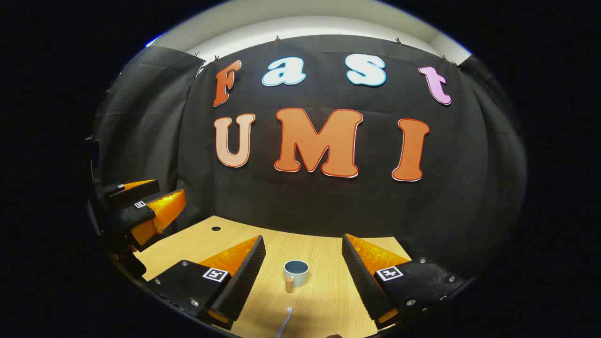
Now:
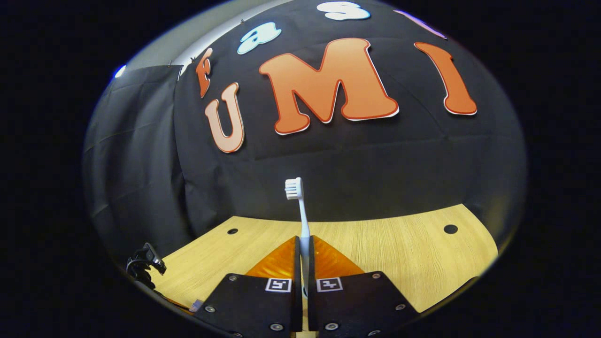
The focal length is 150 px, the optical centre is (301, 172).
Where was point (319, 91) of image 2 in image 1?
[312, 149]
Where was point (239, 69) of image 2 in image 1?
[259, 101]
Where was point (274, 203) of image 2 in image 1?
[256, 213]
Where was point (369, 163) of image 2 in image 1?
[327, 200]
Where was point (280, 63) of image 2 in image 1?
[293, 115]
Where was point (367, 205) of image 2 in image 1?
[320, 224]
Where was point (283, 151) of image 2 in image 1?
[275, 180]
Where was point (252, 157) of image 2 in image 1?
[249, 177]
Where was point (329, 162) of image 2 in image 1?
[303, 194]
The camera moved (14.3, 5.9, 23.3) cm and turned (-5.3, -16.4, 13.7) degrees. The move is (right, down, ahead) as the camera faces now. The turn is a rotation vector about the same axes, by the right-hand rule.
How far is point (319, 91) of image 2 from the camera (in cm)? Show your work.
In image 1: (312, 149)
Lens distortion: too large to triangulate
Depth by eye ~ 36.4 cm
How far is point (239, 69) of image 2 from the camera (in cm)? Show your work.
In image 1: (259, 101)
Lens distortion: too large to triangulate
Depth by eye ~ 45.7 cm
